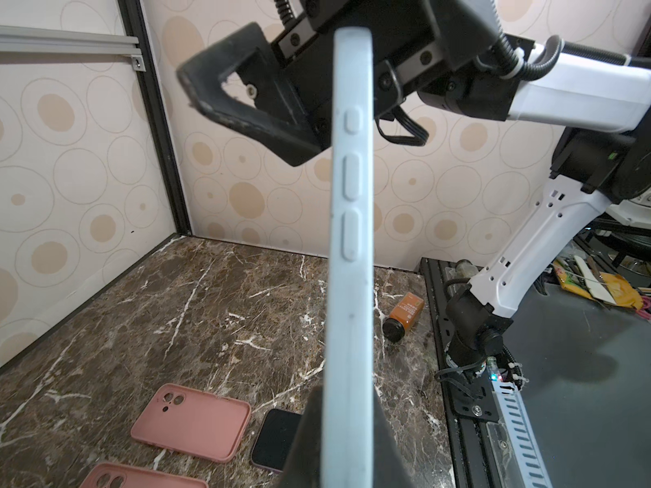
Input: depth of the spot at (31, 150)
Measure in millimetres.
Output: 501 millimetres
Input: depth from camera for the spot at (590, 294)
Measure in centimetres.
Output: 64.3 centimetres
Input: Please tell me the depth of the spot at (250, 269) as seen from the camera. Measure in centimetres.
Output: 69.7 centimetres
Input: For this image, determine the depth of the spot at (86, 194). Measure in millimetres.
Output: 599 millimetres
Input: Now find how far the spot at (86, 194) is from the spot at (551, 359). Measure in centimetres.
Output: 98.6 centimetres
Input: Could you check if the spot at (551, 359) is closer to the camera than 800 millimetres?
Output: yes
